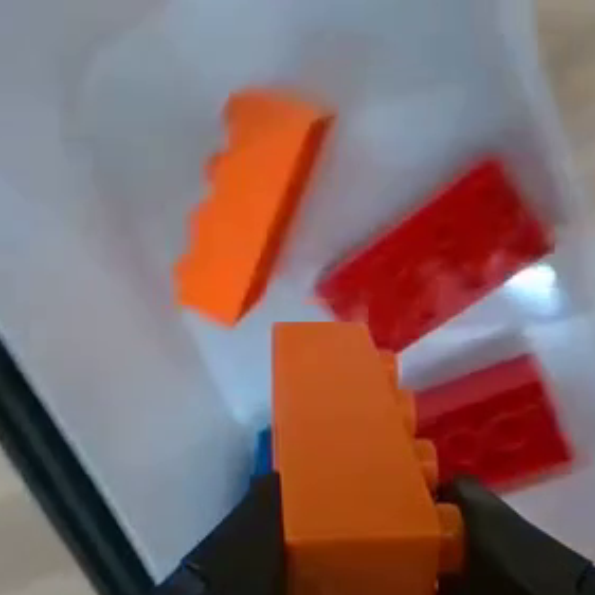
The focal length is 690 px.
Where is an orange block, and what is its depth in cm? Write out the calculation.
Position in the image: (261, 168)
Endpoints: (200, 312), (286, 94)
Apparent span = √((286 − 200)² + (312 − 94)²) = 234 px
True span ≈ 6.6 cm
Depth = focal length × true span ÷ apparent span = 690 × 6.6 ÷ 234 = 19.5 cm
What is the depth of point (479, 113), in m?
0.200
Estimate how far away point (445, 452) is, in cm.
21.2
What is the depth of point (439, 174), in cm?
20.8
